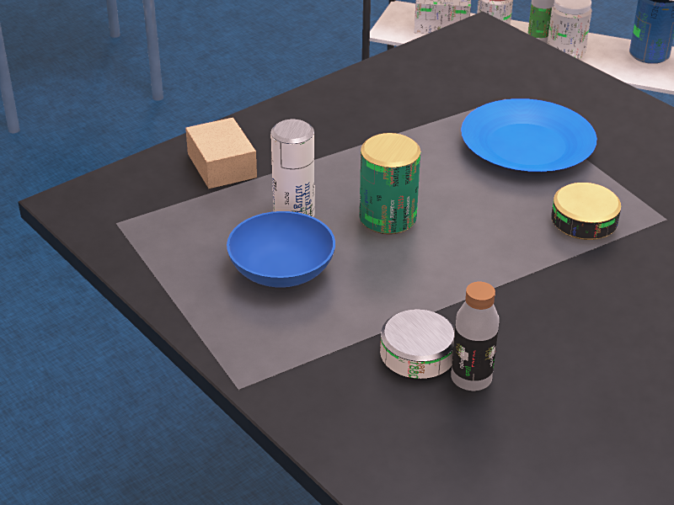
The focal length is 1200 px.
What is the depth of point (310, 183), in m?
1.50
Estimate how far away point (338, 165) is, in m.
1.65
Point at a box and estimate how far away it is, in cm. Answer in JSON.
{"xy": [221, 152], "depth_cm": 158.9}
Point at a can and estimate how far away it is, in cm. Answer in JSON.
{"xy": [585, 210], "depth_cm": 150.7}
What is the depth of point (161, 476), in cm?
212.8
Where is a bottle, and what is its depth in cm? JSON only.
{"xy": [475, 338], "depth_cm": 125.8}
